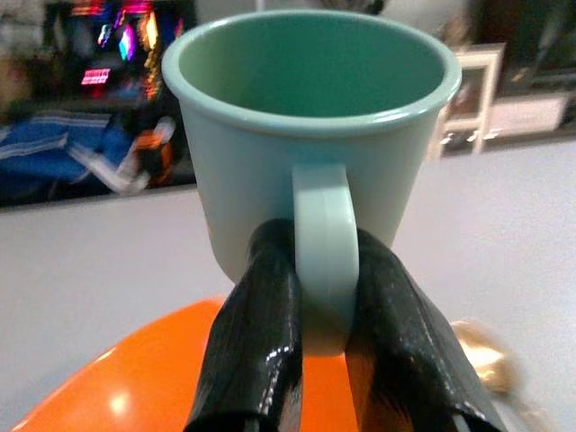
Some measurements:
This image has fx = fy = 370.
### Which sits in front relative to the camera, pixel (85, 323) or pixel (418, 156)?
Pixel (418, 156).

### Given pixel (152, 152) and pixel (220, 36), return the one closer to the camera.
Pixel (220, 36).

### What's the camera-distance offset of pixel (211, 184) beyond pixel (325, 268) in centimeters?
4.1 centimetres.

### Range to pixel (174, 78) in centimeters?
9.3 centimetres.

